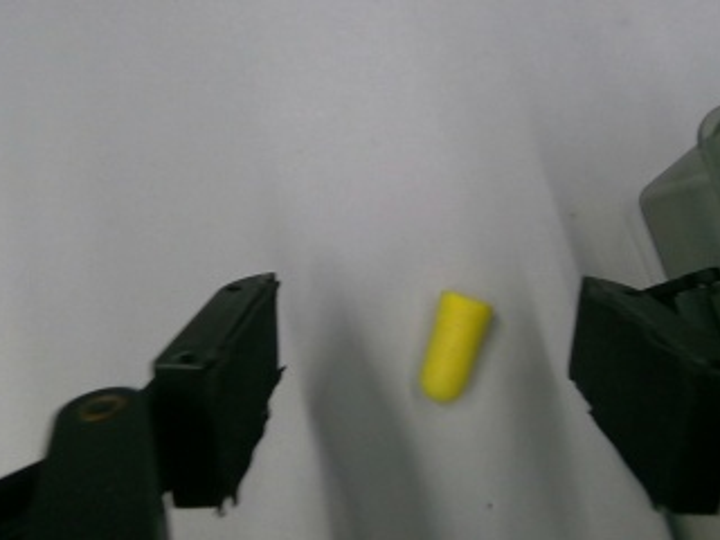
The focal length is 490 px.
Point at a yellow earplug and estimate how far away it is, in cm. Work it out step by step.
Pixel: (462, 320)
Edge pixels: (435, 400), (469, 297)
Span in the image = √((469 - 435)² + (400 - 297)²) = 108 px
True span ≈ 2.4 cm
Distance = focal length × true span / span in the image = 490 × 2.4 / 108 = 10.9 cm
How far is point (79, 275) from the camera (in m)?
0.129
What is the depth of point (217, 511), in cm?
11.4
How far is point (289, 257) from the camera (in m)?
0.126
